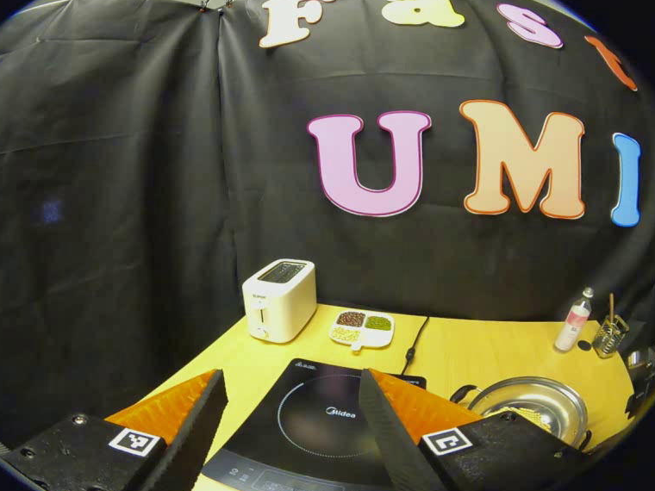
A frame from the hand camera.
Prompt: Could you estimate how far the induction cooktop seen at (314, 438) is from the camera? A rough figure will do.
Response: about 298 millimetres

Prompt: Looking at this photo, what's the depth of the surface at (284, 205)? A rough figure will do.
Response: about 730 millimetres

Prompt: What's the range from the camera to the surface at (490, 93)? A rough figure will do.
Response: about 467 millimetres

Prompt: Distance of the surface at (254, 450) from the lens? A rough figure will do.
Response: about 270 millimetres

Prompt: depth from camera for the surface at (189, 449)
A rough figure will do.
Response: about 64 millimetres

